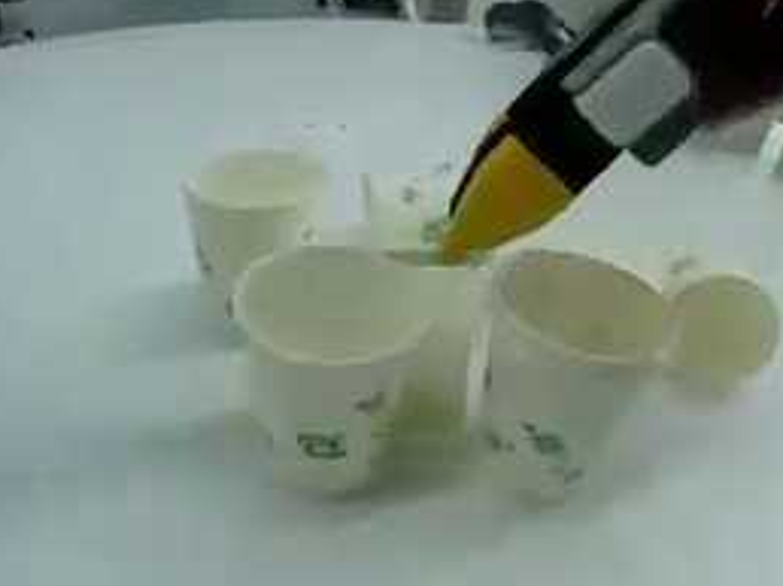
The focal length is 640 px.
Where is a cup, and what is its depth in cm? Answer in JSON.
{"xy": [329, 314], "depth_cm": 24.4}
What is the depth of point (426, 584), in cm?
23.7
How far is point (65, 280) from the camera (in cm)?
32.7
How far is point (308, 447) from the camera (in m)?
0.23
